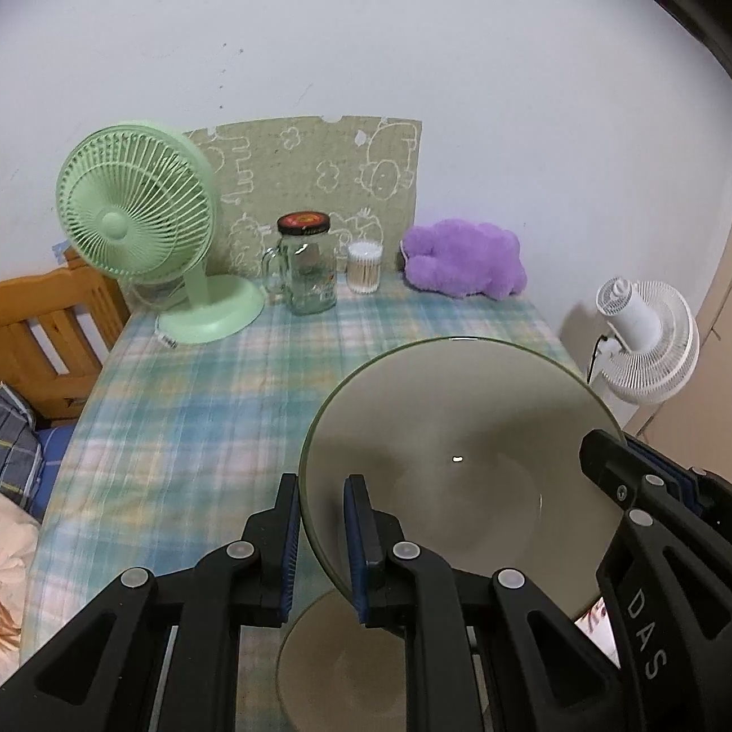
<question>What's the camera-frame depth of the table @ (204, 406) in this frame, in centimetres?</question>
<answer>39.2 cm</answer>
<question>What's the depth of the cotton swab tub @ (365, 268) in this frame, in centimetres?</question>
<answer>50.6 cm</answer>
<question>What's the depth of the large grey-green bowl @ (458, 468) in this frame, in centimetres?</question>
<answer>15.5 cm</answer>
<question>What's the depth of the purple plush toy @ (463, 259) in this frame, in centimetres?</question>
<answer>49.0 cm</answer>
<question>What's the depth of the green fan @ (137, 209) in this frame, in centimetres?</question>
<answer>28.1 cm</answer>
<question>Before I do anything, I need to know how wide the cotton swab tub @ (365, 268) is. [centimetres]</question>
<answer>5.4 cm</answer>
